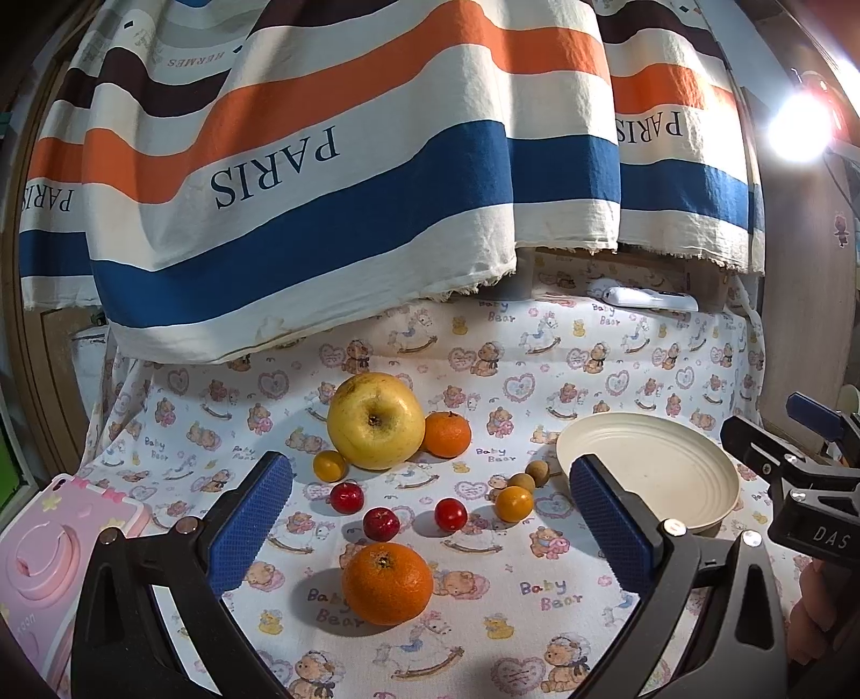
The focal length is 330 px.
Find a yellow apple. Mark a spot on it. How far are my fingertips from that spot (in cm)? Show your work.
Where the fingertips would meet: at (427, 445), depth ≈ 13.1 cm
Yellow apple: at (374, 421), depth ≈ 26.8 cm
Forward = object depth - fingertip depth = 26.8 - 13.1 = 13.7 cm
Right of the fingertips ≈ -4.4 cm
Down from the fingertips ≈ 1.7 cm
Distance = √(forward² + right² + down²) = √(13.7² + (-4.4)² + 1.7²) = 14.5 cm
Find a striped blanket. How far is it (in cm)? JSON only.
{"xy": [246, 176], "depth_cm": 22.6}
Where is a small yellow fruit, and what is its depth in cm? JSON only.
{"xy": [329, 466], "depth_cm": 26.3}
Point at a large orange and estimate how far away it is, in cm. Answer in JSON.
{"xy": [386, 581], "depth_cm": 13.7}
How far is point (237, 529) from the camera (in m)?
0.067
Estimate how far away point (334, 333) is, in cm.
31.8
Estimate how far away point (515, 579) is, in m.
0.171
